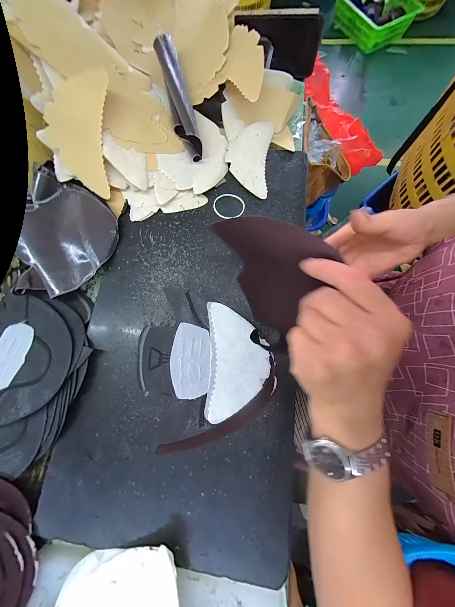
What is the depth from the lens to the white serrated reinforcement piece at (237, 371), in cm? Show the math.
Opposite edges: (218, 303), (216, 424)
Actual span parallel to the image plane ≈ 16.3 cm
Span in pixels = √((218 − 216)² + (424 − 303)²) = 121 px
Focal length ≈ 210 px
Depth = focal length × actual span ÷ span in pixels = 210 × 16.3 ÷ 121 = 28.3 cm
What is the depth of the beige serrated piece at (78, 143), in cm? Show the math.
Opposite edges: (101, 69), (103, 199)
Actual span parallel to the image plane ≈ 18.3 cm
Span in pixels = √((103 − 101)² + (199 − 69)²) = 130 px
Depth = focal length × actual span ÷ span in pixels = 210 × 18.3 ÷ 130 = 29.6 cm
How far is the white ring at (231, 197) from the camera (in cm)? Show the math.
Opposite edges: (212, 206), (245, 206)
Actual span parallel to the image plane ≈ 5.3 cm
Span in pixels = 245 − 212 = 33 px
Depth = focal length × actual span ÷ span in pixels = 210 × 5.3 ÷ 33 = 33.7 cm
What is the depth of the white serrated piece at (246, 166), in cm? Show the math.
Opposite edges: (268, 122), (260, 199)
Actual span parallel to the image plane ≈ 13.2 cm
Span in pixels = √((268 − 260)² + (199 − 122)²) = 77 px
Depth = focal length × actual span ÷ span in pixels = 210 × 13.2 ÷ 77 = 36.0 cm
